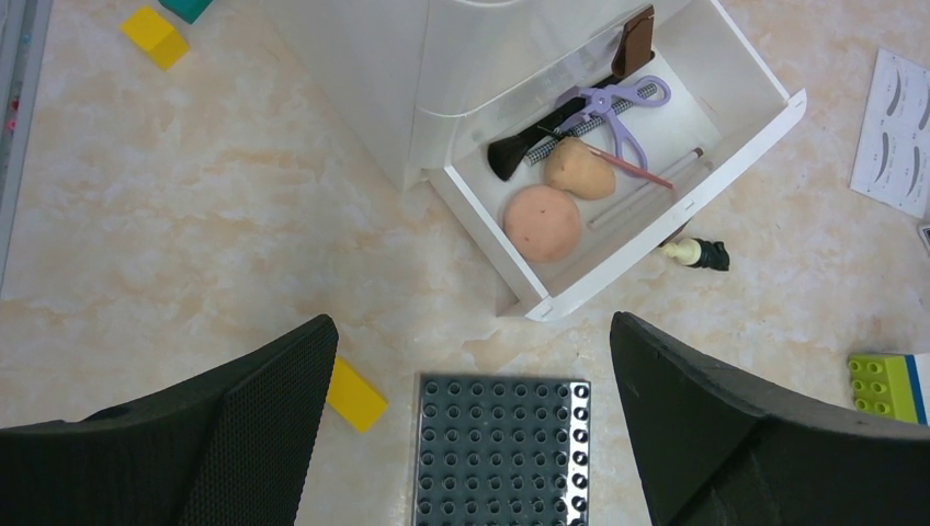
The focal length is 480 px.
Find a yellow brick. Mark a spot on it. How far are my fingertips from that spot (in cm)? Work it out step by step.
Where the fingertips would meet: pixel (472, 324), depth: about 14.9 cm
Yellow brick: pixel (353, 399), depth: about 30.9 cm
Ahead = object depth - fingertip depth = 30.9 - 14.9 = 16.0 cm
Right of the fingertips: about -7.8 cm
Down from the fingertips: about 7.0 cm
Straight-line distance = sqrt(ahead^2 + right^2 + down^2) = sqrt(16.0^2 + (-7.8)^2 + 7.0^2) = 19.1 cm
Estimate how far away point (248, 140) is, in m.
0.340
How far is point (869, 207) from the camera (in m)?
0.431
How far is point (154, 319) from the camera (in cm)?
31.5
